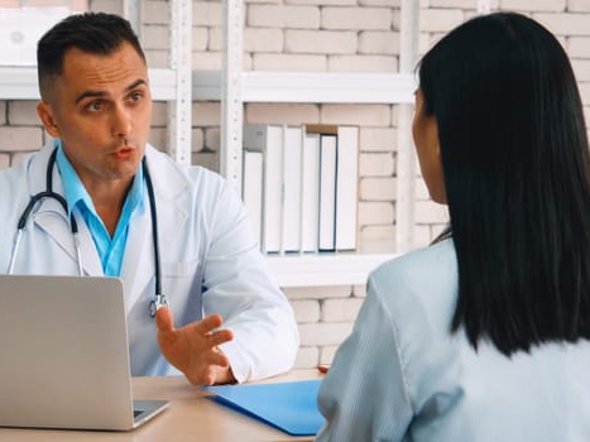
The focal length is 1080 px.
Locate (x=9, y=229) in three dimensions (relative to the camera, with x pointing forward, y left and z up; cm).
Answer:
(220, 59, -2)

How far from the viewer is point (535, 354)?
112cm

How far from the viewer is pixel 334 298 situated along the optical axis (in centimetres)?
349

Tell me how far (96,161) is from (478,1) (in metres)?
1.45

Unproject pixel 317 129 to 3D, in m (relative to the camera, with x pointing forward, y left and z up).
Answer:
(2.99, -0.06, 0.25)

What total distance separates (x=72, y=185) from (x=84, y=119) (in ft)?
0.46

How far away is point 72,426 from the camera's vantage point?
1.59 metres

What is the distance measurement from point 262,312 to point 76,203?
0.46 m

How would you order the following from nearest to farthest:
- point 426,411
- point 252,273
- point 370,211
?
1. point 426,411
2. point 252,273
3. point 370,211

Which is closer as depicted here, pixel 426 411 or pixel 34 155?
pixel 426 411

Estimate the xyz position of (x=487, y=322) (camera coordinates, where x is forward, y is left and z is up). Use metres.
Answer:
(1.10, -0.20, -0.10)

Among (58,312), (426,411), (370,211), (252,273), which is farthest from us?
(370,211)

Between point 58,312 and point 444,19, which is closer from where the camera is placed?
point 58,312

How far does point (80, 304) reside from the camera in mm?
1524

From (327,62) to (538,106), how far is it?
7.41 feet

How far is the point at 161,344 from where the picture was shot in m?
1.81

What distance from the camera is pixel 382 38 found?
11.3 feet

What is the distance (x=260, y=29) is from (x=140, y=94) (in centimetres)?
113

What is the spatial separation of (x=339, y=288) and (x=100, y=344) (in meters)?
1.99

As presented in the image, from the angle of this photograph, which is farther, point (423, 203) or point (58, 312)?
point (423, 203)

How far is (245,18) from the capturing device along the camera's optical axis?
10.7ft

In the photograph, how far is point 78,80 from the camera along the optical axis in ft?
7.35

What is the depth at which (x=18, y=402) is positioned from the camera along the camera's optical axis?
158 cm
